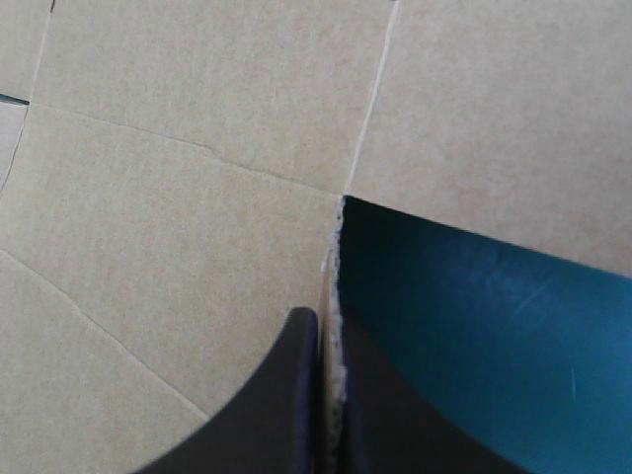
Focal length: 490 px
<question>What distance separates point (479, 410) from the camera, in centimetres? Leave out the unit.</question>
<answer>17.4</answer>
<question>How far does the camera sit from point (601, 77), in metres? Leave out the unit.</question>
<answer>0.167</answer>
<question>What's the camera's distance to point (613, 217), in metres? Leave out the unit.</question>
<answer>0.160</answer>
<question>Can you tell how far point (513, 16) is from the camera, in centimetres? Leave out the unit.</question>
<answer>18.4</answer>
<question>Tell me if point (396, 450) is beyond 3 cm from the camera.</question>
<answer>Yes.</answer>
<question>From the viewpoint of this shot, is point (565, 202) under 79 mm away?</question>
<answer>No.</answer>
